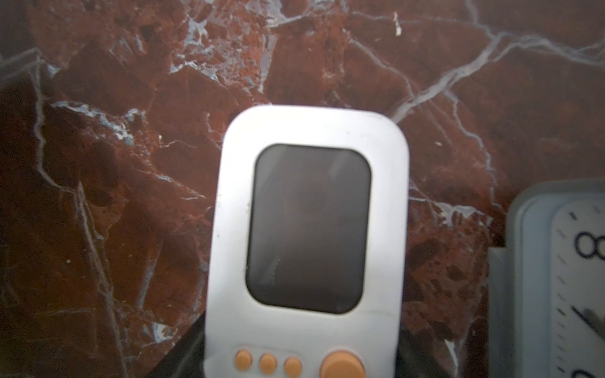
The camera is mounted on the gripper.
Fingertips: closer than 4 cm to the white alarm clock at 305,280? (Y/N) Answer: Y
